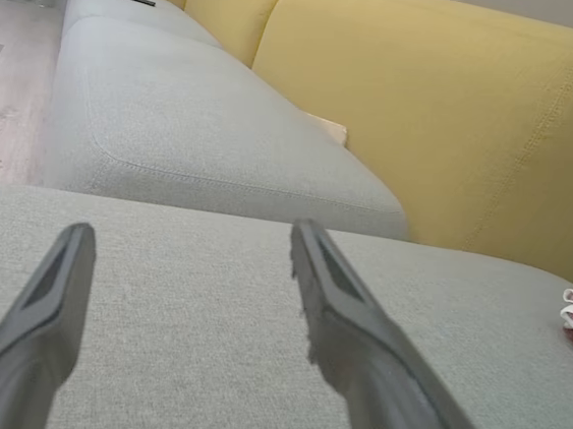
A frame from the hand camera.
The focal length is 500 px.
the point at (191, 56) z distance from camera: 121.4 centimetres
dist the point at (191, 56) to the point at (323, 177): 60.5 centimetres
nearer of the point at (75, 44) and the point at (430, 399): the point at (430, 399)
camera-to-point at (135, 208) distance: 45.0 centimetres
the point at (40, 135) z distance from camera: 134.6 centimetres
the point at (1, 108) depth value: 141.1 centimetres
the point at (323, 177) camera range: 80.5 centimetres
